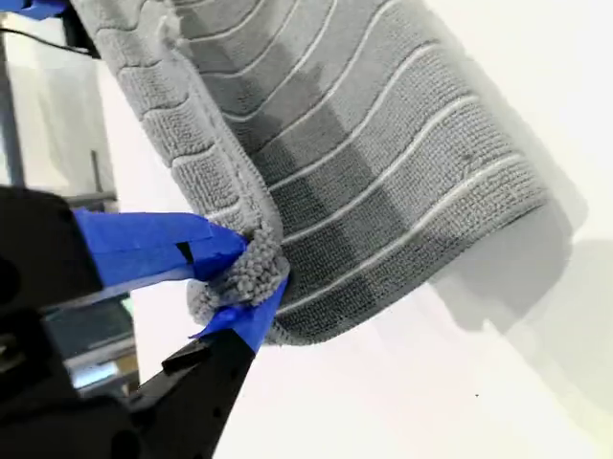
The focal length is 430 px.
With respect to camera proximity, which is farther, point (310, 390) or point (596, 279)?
point (310, 390)

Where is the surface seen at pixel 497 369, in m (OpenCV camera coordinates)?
(0.068, 0.051, 0.158)

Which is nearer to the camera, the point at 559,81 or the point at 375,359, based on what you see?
the point at 559,81

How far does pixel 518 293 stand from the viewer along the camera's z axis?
15.1 cm

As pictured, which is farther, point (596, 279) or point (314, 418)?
point (314, 418)

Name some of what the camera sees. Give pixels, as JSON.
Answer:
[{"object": "towel", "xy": [384, 162]}]

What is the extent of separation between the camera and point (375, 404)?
20.1 centimetres

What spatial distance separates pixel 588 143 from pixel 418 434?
0.424 feet

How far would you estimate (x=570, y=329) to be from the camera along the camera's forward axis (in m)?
0.140

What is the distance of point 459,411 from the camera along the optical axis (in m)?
0.169

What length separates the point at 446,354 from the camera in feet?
0.566

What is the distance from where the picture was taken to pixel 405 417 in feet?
0.616

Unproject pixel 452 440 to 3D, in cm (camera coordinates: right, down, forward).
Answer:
(5.6, 8.3, 17.0)

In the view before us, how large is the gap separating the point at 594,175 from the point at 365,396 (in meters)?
0.135

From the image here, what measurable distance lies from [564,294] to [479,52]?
0.290 ft

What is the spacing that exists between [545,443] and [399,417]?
61 millimetres

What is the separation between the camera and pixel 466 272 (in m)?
0.164

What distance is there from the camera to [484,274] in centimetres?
15.9
